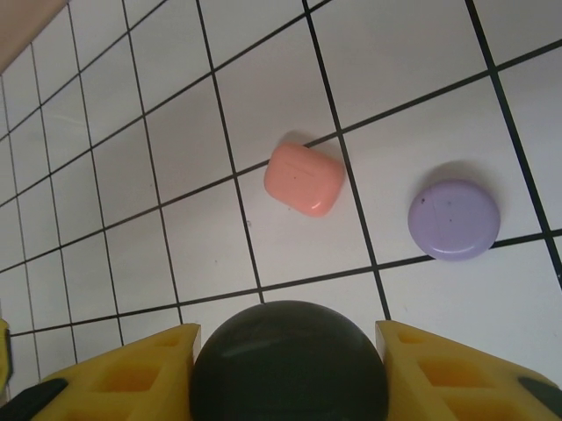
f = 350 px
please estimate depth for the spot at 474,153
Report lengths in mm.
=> Depth: 209 millimetres.
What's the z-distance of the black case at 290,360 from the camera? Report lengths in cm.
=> 7.4 centimetres.
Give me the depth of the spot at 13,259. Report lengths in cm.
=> It's roughly 51.9 centimetres from the lens.
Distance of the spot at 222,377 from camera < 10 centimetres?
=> yes
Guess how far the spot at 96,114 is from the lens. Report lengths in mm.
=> Estimated at 410 millimetres.
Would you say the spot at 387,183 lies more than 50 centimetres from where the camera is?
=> no
